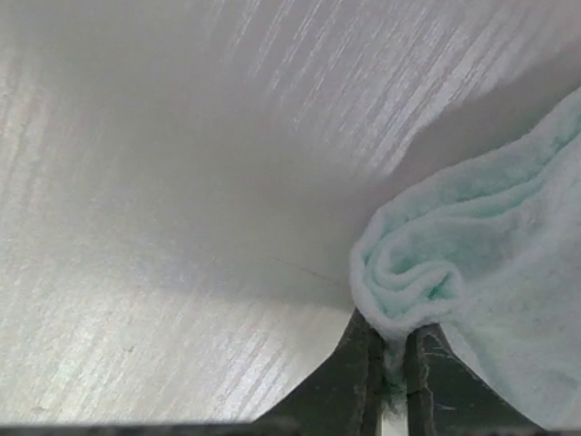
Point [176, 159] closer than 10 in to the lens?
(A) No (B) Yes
B
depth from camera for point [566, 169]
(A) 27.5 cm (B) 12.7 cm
B
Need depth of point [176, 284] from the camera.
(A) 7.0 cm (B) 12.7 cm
B
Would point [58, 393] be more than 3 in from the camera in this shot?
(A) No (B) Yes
B
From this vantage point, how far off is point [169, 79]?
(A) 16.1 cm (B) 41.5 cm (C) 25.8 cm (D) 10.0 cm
D
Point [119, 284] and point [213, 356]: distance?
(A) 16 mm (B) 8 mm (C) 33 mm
C
